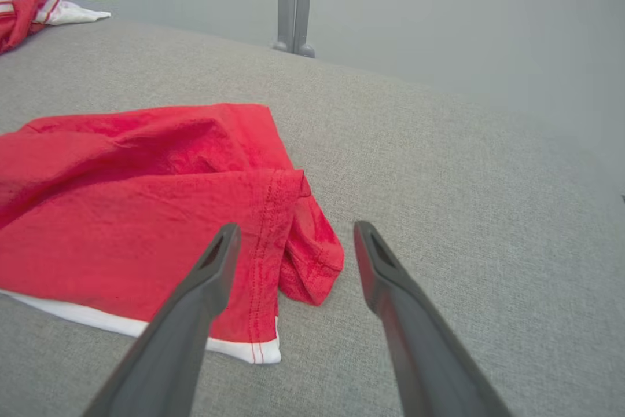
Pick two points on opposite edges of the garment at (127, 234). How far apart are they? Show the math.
Actual span ≈ 16.9 cm
Opposite edges: (106, 328), (156, 108)
Apparent span = sqrt((156 - 106)^2 + (328 - 108)^2) = 226 px
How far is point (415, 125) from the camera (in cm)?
32.4
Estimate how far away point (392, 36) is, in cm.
63.1
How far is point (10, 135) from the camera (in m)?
0.203
